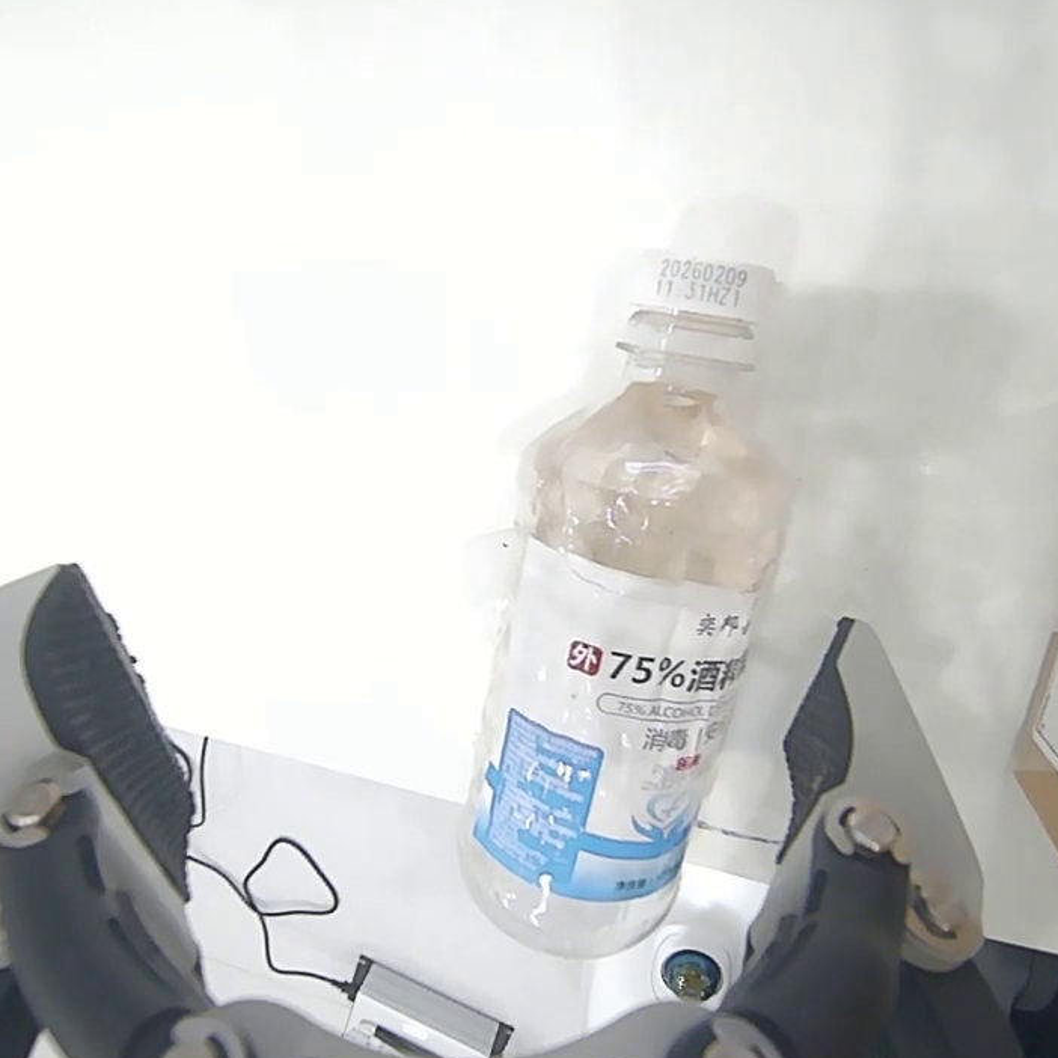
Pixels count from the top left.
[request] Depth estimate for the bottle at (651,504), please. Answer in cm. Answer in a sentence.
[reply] The z-distance from the camera to the bottle at (651,504) is 15.5 cm.
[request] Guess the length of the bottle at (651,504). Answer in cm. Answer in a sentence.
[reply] The span of the bottle at (651,504) along its longest direction is 17.2 cm.
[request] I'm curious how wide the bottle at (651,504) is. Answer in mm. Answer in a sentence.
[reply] For the bottle at (651,504), the width is 54 mm.
